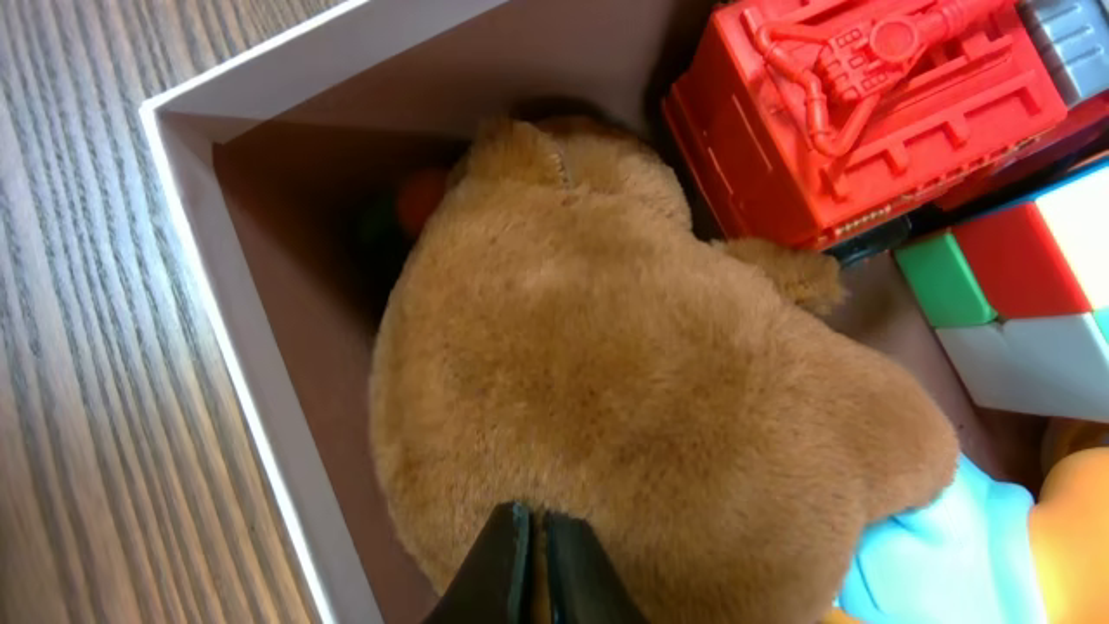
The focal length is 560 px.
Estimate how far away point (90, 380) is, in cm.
17.0
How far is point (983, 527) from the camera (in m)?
0.11
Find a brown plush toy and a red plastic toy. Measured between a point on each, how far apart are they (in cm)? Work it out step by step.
Brown plush toy: at (642, 382), depth: about 8.0 cm
Red plastic toy: at (848, 104), depth: about 8.9 cm
Gap in the image plane: about 5.5 cm
Depth gap = 8.9 - 8.0 = 0.9 cm
Distance = sqrt(gap in the image plane^2 + depth gap^2) = sqrt(5.5^2 + 0.9^2) = 5.6 cm
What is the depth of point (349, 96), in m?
0.09
